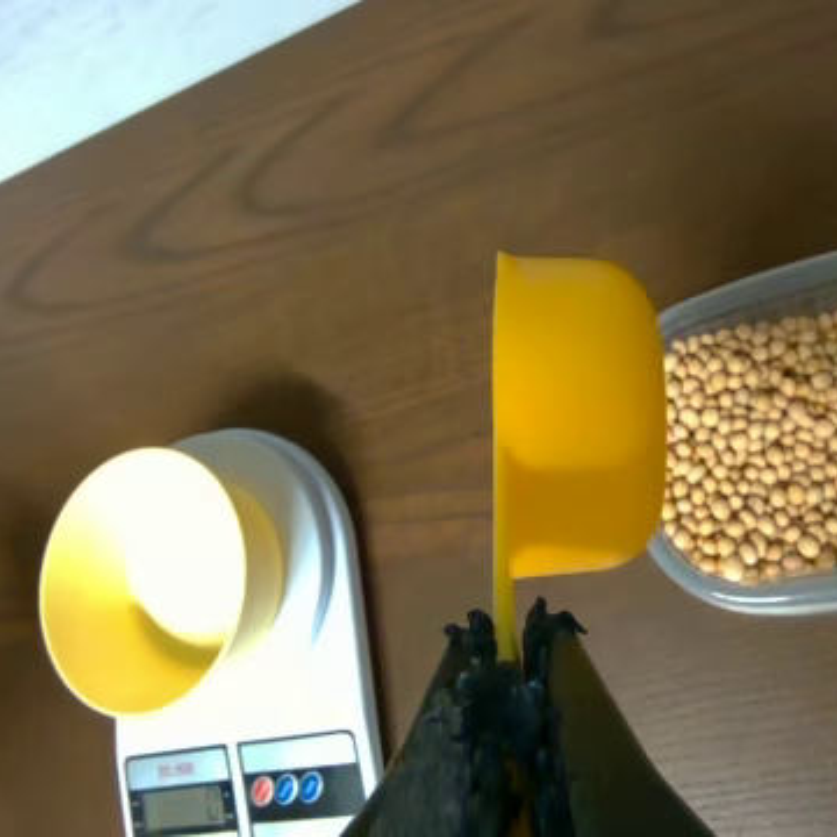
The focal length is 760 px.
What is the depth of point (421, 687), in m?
0.365
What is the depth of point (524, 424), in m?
0.104
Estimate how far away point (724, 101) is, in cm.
37.3
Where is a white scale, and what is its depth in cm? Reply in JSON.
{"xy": [252, 763], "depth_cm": 36.7}
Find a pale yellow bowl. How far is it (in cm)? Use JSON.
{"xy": [163, 568], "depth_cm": 38.4}
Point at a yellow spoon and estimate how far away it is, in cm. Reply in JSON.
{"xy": [577, 345], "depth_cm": 10.8}
